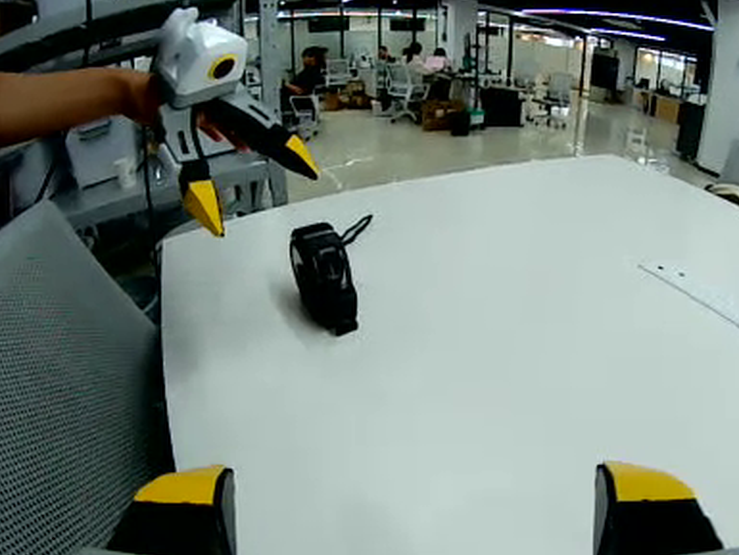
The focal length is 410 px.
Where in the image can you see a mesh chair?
(10, 398)

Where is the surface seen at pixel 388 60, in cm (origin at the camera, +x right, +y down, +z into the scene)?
(21.5, -328.1, 553.2)

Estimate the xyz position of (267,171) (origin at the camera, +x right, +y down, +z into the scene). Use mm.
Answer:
(-286, -290, 1077)

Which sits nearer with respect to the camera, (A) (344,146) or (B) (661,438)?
(B) (661,438)

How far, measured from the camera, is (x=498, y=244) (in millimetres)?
529

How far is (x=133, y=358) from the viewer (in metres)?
0.348

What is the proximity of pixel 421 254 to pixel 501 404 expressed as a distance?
0.835 ft

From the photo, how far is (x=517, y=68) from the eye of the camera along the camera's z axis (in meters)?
5.246

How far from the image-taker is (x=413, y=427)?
28.6 cm

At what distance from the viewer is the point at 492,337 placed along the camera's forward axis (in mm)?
369

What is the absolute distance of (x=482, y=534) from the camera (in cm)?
20.5

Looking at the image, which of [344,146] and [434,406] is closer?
[434,406]

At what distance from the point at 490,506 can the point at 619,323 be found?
257 millimetres

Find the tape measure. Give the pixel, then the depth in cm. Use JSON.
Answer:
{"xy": [323, 275], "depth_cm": 37.3}

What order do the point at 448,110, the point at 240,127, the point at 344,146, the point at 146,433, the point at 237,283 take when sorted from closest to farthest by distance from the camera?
the point at 146,433 → the point at 240,127 → the point at 237,283 → the point at 344,146 → the point at 448,110

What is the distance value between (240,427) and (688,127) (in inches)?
237.77

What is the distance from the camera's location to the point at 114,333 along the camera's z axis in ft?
1.095

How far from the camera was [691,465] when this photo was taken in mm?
211

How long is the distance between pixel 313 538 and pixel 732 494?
304 mm
